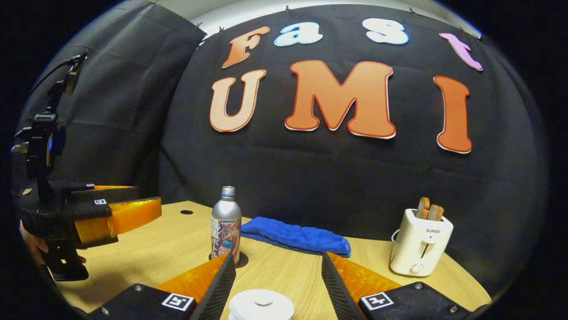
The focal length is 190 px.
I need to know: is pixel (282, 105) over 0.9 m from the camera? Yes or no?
no

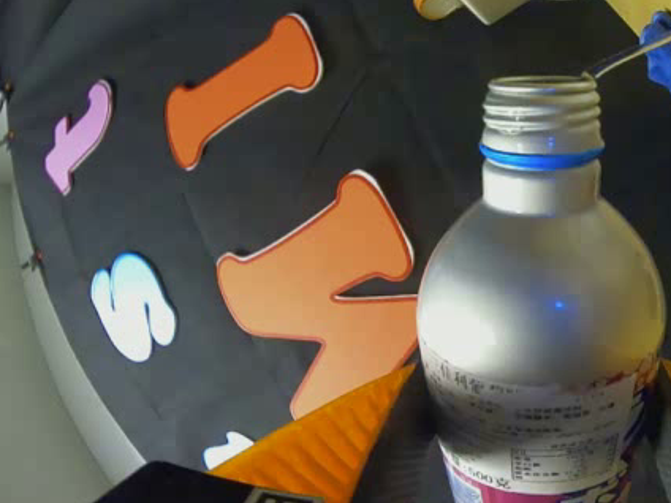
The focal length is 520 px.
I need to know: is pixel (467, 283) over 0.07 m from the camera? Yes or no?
yes

